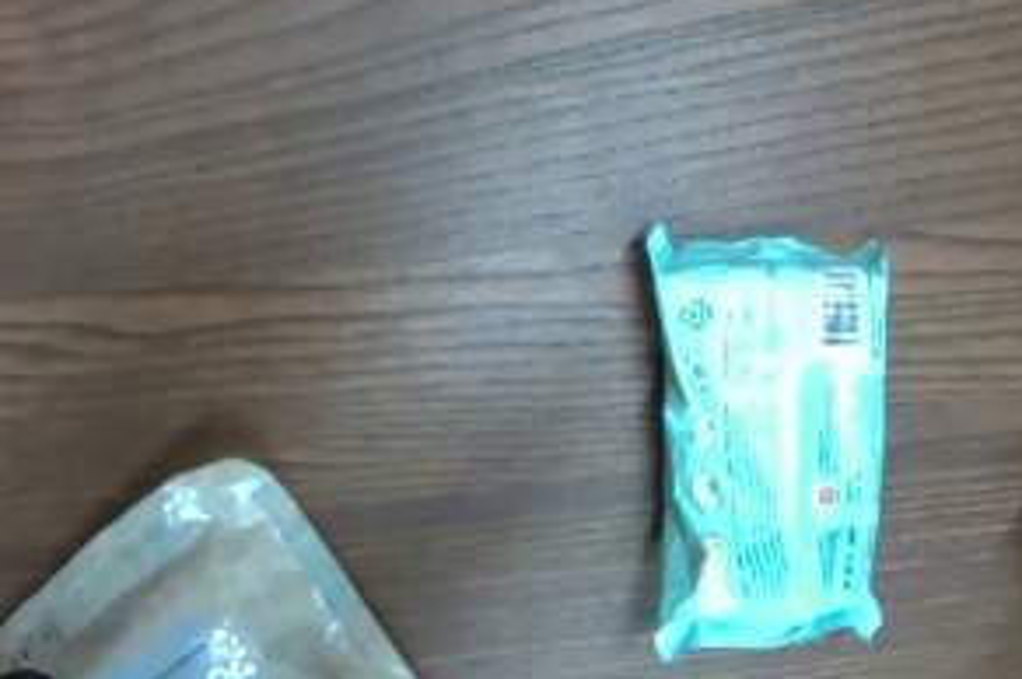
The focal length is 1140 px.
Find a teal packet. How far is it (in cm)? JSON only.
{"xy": [771, 309], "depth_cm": 34.7}
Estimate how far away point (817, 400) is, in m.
0.353
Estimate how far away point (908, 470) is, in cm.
38.6
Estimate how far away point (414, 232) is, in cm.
35.0
